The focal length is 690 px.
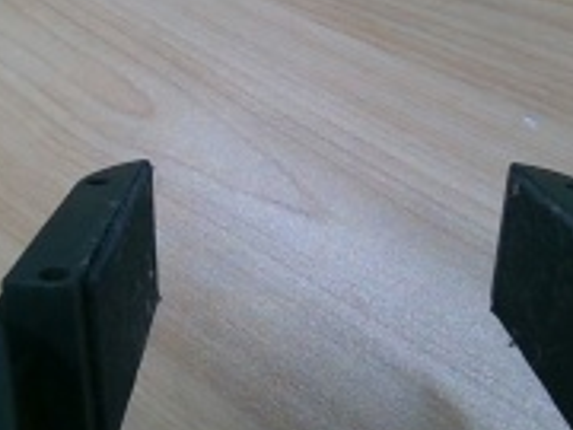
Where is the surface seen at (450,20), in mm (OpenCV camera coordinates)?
(42, -50, 176)

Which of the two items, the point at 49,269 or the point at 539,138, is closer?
the point at 49,269

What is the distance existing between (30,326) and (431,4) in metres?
0.143

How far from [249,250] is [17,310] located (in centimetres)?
7.4

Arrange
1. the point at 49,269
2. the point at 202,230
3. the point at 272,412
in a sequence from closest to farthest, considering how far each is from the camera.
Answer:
the point at 49,269 < the point at 272,412 < the point at 202,230

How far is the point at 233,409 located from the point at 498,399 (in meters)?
0.046

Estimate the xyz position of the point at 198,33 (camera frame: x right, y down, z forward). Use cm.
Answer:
(-2.3, -4.7, 17.6)

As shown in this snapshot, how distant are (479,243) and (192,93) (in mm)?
74

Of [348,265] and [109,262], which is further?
[348,265]

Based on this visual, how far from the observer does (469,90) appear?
6.38 inches

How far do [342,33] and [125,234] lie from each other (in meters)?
0.109

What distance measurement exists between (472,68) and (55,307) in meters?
0.127

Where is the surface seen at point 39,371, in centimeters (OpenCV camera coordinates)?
(-2.5, 1.6, 7.0)

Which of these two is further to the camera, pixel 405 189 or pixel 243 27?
pixel 243 27

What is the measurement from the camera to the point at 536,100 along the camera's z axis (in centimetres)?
16.0

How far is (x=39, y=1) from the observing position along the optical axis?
0.186m

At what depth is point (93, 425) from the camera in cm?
7.3

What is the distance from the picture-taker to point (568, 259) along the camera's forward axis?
8.4cm

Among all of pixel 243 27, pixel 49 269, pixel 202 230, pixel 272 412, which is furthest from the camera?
pixel 243 27

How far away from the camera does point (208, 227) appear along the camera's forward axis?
0.143 metres

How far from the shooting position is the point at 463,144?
0.502 ft

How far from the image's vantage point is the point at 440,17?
0.579 ft

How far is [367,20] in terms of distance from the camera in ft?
0.580
